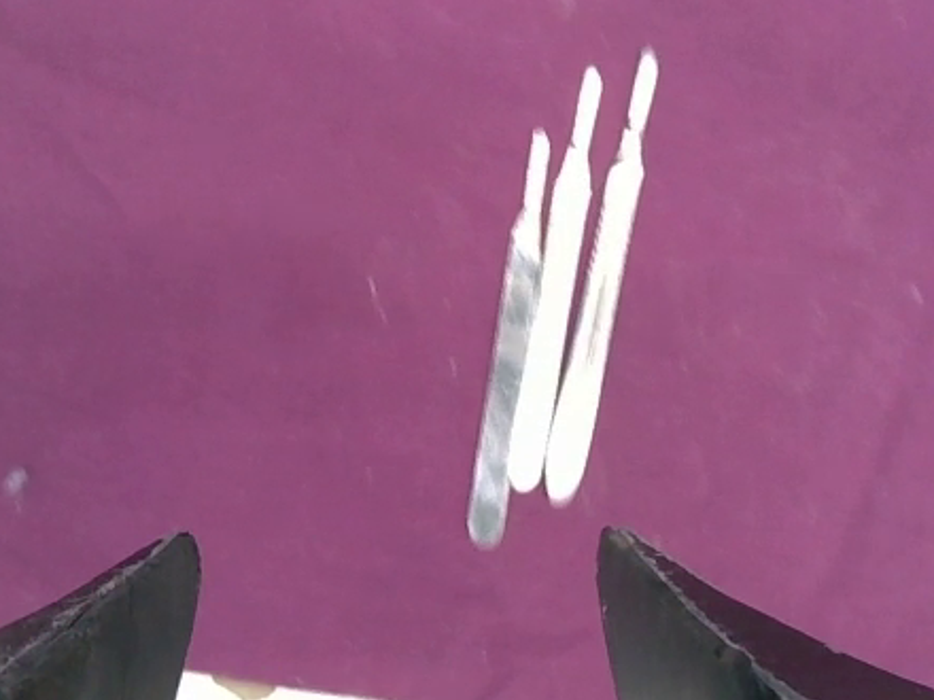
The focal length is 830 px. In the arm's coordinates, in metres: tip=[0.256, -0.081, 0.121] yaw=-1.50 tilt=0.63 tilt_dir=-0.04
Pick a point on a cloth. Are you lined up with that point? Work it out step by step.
Cloth: at (221, 124)
Spot straight below the gripper: (383, 408)
Error right in the picture ≈ -0.044 m
Error up in the picture ≈ 0.081 m
Picture right, in the arm's axes = (cos(yaw), sin(yaw)) = (cos(-1.50), sin(-1.50)) = (0.071, -0.997)
Picture up, in the arm's axes = (-sin(yaw), cos(yaw)) = (0.997, 0.071)
Move = error right · picture right + error up · picture up = -0.044 · (0.071, -0.997) + 0.081 · (0.997, 0.071) = (0.078, 0.050) m
Target = tip + move = (0.256, -0.081) + (0.078, 0.050) = (0.334, -0.031) m
Length of the move = √(0.078² + 0.050²) = 0.093 m
Lined up (within 0.02 m)? 0.093 ≥ 0.02, so no
